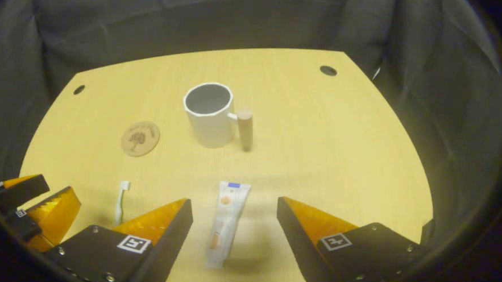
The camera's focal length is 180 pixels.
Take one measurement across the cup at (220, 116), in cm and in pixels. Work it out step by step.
Real span ≈ 9.6 cm
Endpoints: (188, 116), (252, 116)
Apparent span = 252 - 188 = 64 px
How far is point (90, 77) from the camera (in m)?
0.534
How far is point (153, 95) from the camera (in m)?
0.438
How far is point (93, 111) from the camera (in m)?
0.401
